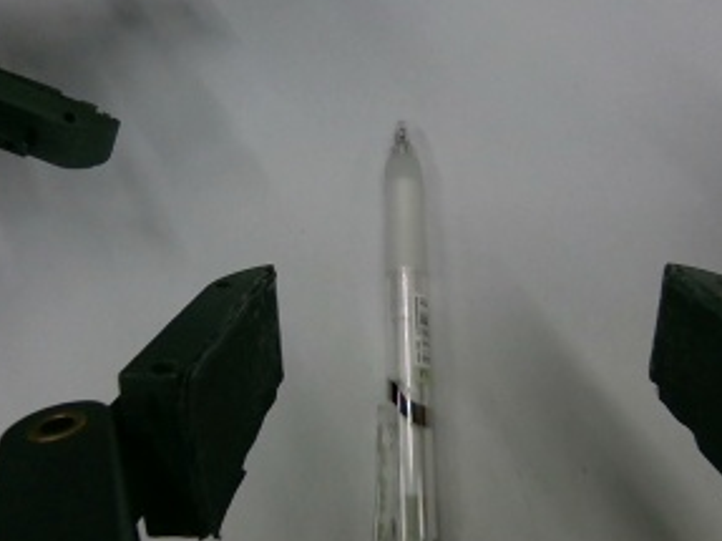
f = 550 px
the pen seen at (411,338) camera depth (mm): 154
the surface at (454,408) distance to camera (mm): 143
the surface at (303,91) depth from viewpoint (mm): 202
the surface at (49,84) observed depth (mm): 235
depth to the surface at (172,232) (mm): 189
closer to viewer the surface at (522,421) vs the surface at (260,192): surface at (522,421)
